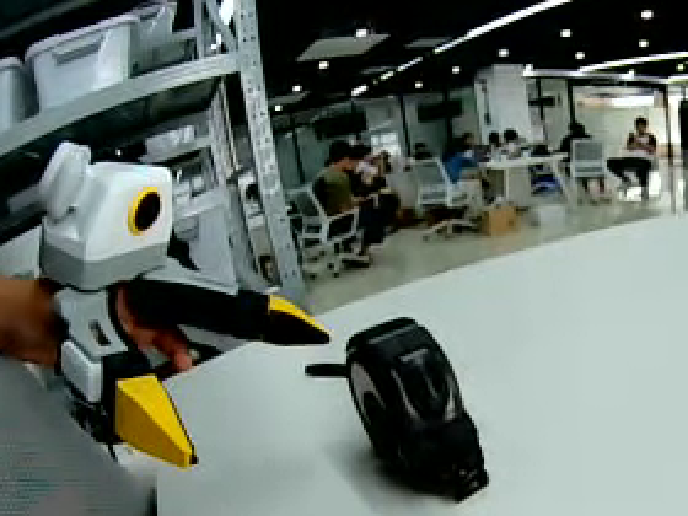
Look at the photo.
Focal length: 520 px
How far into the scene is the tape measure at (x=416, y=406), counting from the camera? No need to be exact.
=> 0.26 m.
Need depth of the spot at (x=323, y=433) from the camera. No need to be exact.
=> 0.37 m.
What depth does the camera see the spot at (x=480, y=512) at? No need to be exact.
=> 0.23 m.
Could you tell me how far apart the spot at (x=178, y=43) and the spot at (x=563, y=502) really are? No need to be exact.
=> 2.50 m.
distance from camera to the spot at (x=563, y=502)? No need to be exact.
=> 0.22 m.
